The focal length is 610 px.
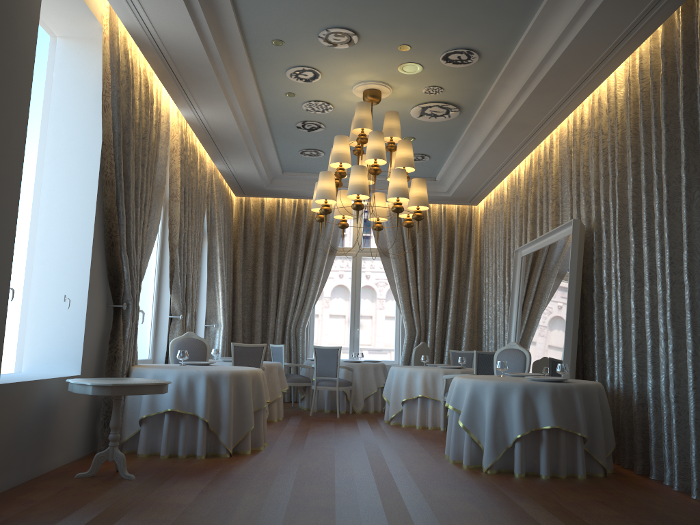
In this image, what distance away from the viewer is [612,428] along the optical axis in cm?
580

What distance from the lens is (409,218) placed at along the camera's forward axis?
25.1 feet

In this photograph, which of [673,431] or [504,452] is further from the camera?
[504,452]

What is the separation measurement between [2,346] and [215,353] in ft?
17.1

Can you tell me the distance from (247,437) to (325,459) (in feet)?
2.71

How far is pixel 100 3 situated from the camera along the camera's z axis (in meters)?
5.74

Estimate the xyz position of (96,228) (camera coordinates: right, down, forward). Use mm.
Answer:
(-2436, -325, 5831)

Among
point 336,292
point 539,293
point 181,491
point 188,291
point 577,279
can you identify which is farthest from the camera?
point 336,292

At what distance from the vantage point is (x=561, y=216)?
8.05 meters

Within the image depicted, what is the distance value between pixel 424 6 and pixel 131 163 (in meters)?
3.28

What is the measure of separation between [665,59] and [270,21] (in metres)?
3.78

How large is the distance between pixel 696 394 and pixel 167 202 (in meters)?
6.91

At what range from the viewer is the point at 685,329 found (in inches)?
204

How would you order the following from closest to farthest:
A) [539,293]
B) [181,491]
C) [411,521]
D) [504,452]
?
[411,521]
[181,491]
[504,452]
[539,293]

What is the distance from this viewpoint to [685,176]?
512 cm

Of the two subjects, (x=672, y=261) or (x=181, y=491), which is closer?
(x=181, y=491)

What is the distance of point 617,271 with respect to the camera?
20.6 ft

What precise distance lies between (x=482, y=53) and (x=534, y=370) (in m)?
3.97

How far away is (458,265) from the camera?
1224cm

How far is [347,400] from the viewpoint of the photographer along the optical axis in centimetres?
1034

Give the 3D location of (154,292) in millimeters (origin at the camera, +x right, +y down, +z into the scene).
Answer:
(-2720, 413, 8421)

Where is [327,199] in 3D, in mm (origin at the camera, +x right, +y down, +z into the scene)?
(-263, -727, 6973)

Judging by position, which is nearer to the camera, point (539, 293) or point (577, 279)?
point (577, 279)
